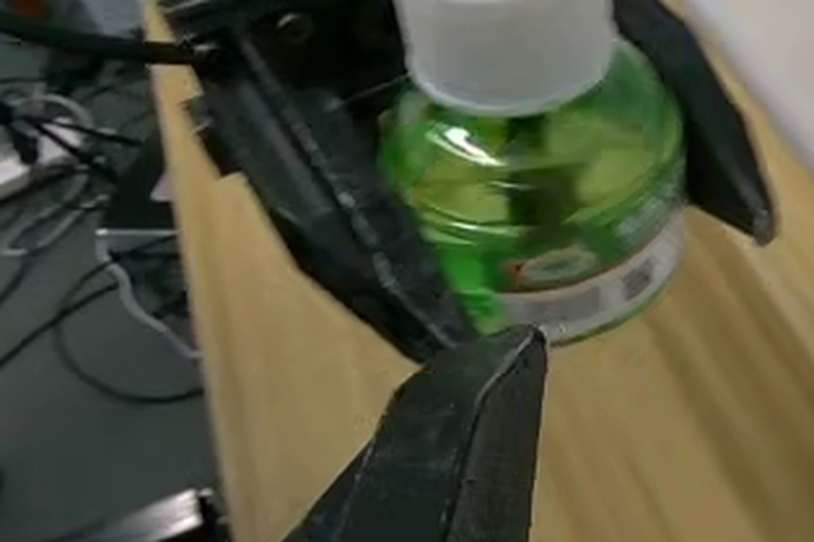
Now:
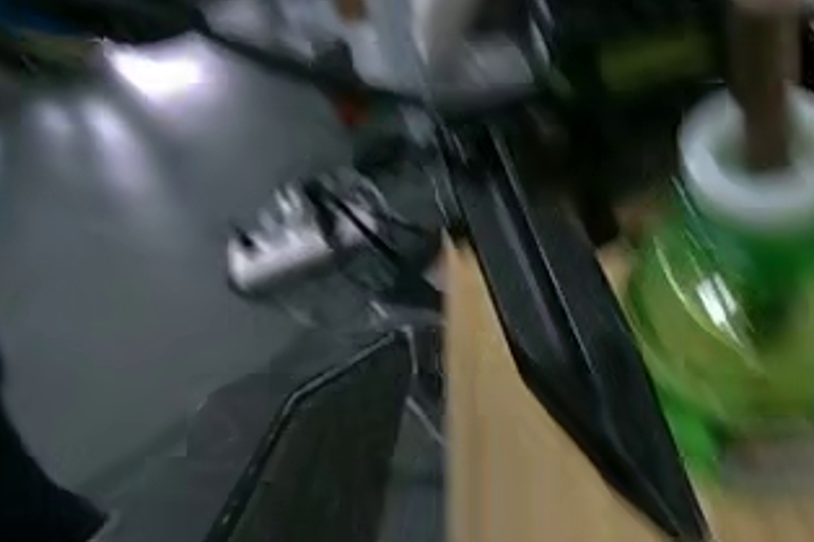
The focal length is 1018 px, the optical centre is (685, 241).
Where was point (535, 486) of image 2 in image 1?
[286, 350]
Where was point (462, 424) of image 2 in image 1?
[207, 307]
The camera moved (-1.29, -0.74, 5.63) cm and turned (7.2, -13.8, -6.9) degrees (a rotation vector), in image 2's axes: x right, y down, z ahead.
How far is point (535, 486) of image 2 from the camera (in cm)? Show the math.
Same point in image 1: (286, 350)
Lens distortion: small
With the camera's turn undone = (286, 350) rotated by (-7.2, 13.8, 6.9) degrees = (527, 438)
Shift in y = 438 - 486 = -48 px
Pixels from centre = 438 - 241 = 197 px
Depth = (focal length * move down - pixels from centre * move ahead) / shift = (1018 * (-0.74) - 197 * 5.63) / (-48) = (-753.32 - 1109.11) / (-48) = -1862.43 / (-48) = 38.8 cm
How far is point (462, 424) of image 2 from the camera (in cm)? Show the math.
Same point in image 1: (207, 307)
Lens distortion: small
With the camera's turn undone = (207, 307) rotated by (-7.2, 13.8, 6.9) degrees = (465, 387)
Shift in y = 387 - 424 = -37 px
Pixels from centre = 387 - 241 = 146 px
Depth = (focal length * move down - pixels from centre * move ahead) / shift = (1018 * (-0.74) - 146 * 5.63) / (-37) = (-753.32 - 821.98) / (-37) = -1575.3 / (-37) = 42.6 cm
